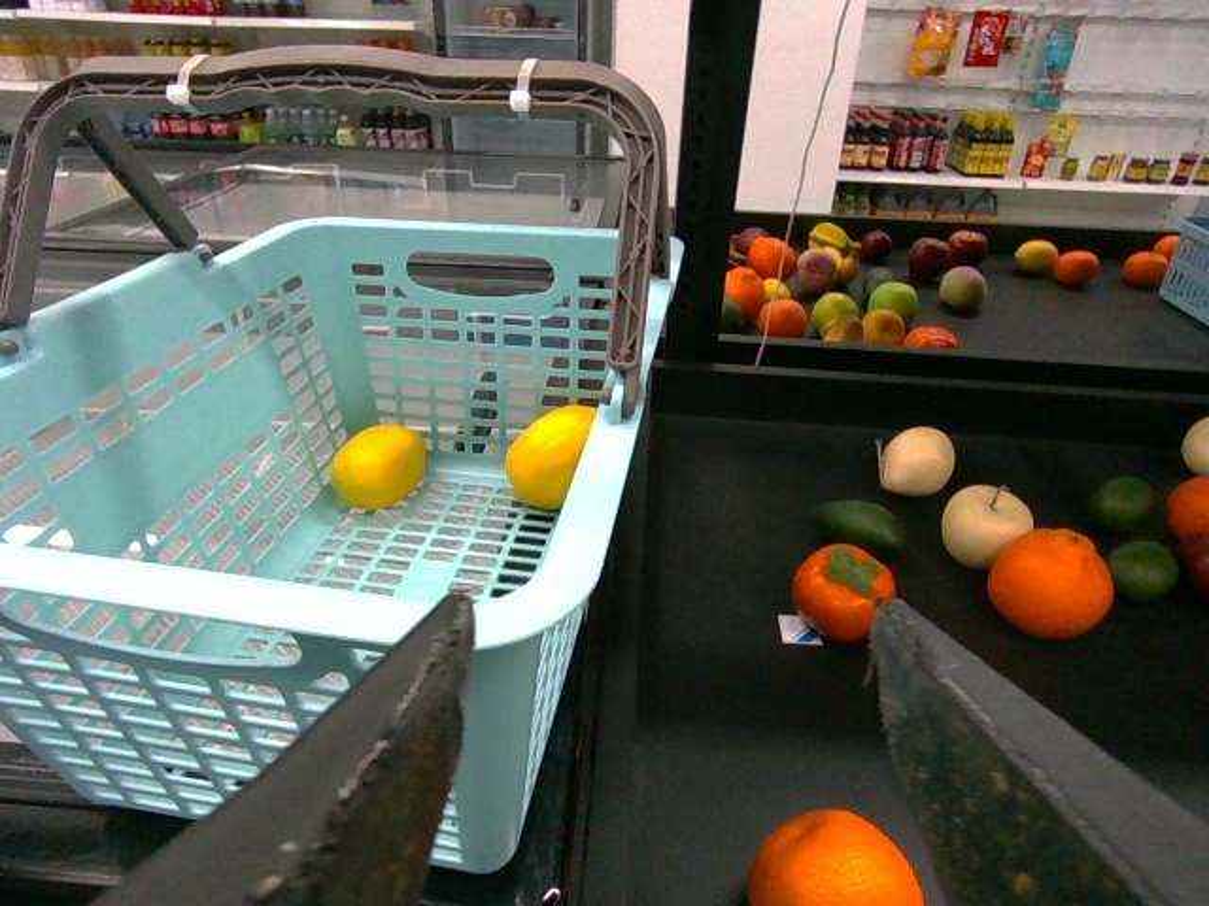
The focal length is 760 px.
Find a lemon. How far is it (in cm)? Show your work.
Pixel: (380, 463)
Endpoints: (333, 467), (424, 467)
Apparent span = 424 − 333 = 91 px
Physical span ≈ 6.4 cm
Depth = focal length × physical span / apparent span = 760 × 6.4 / 91 = 53.5 cm
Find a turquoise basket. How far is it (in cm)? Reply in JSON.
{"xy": [195, 595], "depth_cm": 20.1}
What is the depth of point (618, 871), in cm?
40.9
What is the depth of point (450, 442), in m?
0.591
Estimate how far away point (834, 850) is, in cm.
43.3
